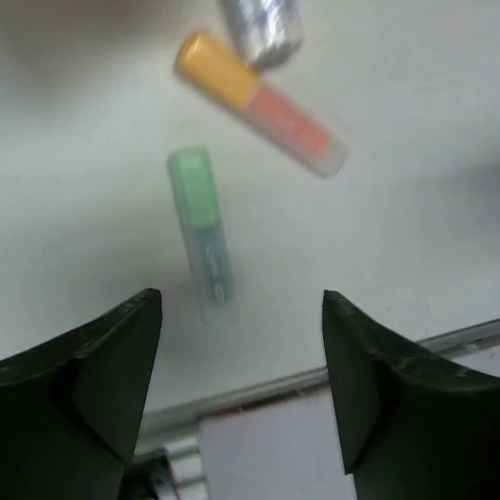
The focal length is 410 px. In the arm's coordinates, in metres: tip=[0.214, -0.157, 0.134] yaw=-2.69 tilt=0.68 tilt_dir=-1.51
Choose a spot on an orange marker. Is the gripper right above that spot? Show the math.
Orange marker: pixel (263, 104)
Going straight down, the gripper lands at: (194, 235)
Offset right in the image ≈ 0.041 m
Offset up in the image ≈ 0.077 m
Image right, in the arm's axes = (cos(yaw), sin(yaw)) = (cos(-2.69), sin(-2.69)) = (-0.900, -0.436)
Image up, in the arm's axes = (-sin(yaw), cos(yaw)) = (0.436, -0.900)
Move = offset right × image right + offset up × image up = 0.041 × (-0.900, -0.436) + 0.077 × (0.436, -0.900) = (-0.003, -0.087) m
New position = tip + move = (0.214, -0.157) + (-0.003, -0.087) = (0.211, -0.244) m
Length of the move = √((-0.003)² + (-0.087)²) = 0.087 m
Lined up (within 0.02 m)? 0.087 ≥ 0.02, so no
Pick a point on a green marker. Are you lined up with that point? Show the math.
Green marker: pixel (202, 224)
Going straight down, the gripper lands at: (194, 235)
Offset right in the image ≈ 0.005 m
Offset up in the image ≈ 0.008 m
Image right, in the arm's axes = (cos(yaw), sin(yaw)) = (cos(-2.69), sin(-2.69)) = (-0.900, -0.436)
Image up, in the arm's axes = (-sin(yaw), cos(yaw)) = (0.436, -0.900)
Move = offset right × image right + offset up × image up = 0.005 × (-0.900, -0.436) + 0.008 × (0.436, -0.900) = (-0.001, -0.009) m
New position = tip + move = (0.214, -0.157) + (-0.001, -0.009) = (0.213, -0.166) m
Length of the move = √((-0.001)² + (-0.009)²) = 0.009 m
Lined up (within 0.02 m)? 0.009 < 0.02, so yes
